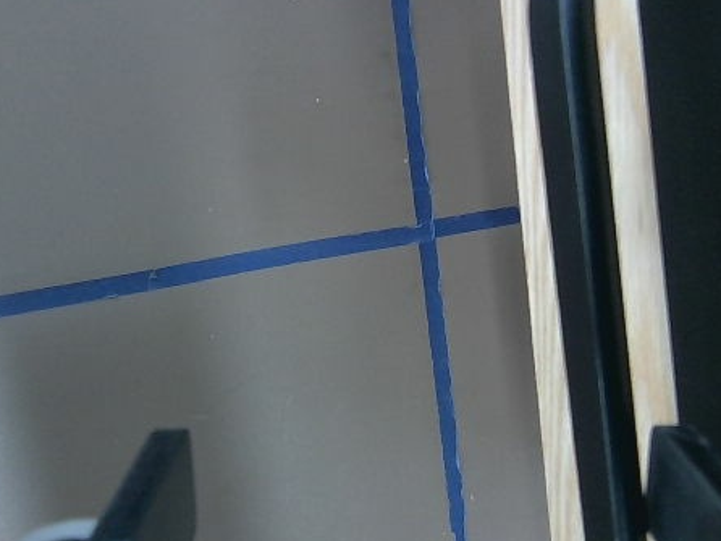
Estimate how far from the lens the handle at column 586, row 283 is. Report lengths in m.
0.129
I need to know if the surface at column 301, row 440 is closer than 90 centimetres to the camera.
Yes
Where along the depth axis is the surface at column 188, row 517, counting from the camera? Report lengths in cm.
14.1
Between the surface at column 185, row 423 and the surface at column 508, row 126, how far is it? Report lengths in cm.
22.3
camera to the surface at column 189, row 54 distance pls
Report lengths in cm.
34.6
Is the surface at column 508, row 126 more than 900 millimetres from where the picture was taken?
No
